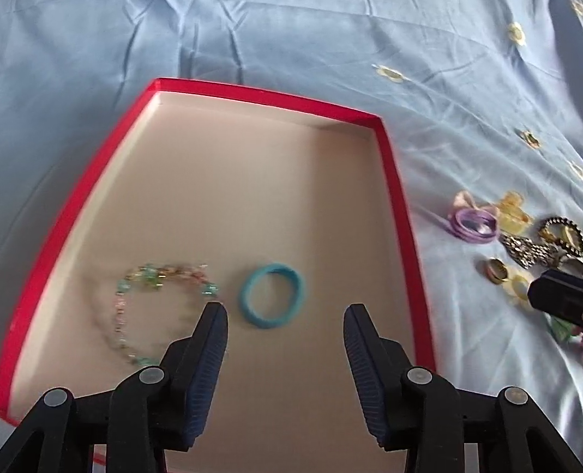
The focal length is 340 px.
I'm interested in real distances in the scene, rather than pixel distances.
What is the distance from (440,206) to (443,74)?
267 mm

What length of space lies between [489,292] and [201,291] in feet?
0.662

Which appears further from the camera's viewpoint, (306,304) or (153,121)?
(153,121)

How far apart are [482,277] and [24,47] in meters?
0.579

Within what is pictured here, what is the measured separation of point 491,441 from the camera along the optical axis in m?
0.056

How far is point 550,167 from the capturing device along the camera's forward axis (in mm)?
328

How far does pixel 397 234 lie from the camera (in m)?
0.222

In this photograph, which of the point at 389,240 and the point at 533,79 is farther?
the point at 533,79

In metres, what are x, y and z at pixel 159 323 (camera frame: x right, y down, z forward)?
(-0.070, 0.047, 0.167)

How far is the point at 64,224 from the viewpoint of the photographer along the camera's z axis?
0.163 metres

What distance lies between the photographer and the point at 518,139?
0.372 m

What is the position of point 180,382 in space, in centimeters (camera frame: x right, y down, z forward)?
(-2.8, 3.7, 7.6)

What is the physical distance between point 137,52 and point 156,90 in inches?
4.95

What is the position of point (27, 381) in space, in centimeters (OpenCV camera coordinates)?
(-13.6, 7.7, 12.2)

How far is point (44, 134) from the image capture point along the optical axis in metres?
0.247

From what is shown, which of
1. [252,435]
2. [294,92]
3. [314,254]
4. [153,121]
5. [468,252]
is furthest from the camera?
[294,92]

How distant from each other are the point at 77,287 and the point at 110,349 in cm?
4.4

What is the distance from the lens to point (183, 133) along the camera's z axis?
26.1 cm

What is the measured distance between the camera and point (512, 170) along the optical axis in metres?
0.295

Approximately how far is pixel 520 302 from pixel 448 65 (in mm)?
379

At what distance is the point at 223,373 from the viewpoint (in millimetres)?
159

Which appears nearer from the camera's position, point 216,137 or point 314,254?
point 314,254

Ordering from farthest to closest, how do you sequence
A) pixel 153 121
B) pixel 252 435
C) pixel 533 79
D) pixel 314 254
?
pixel 533 79
pixel 153 121
pixel 314 254
pixel 252 435
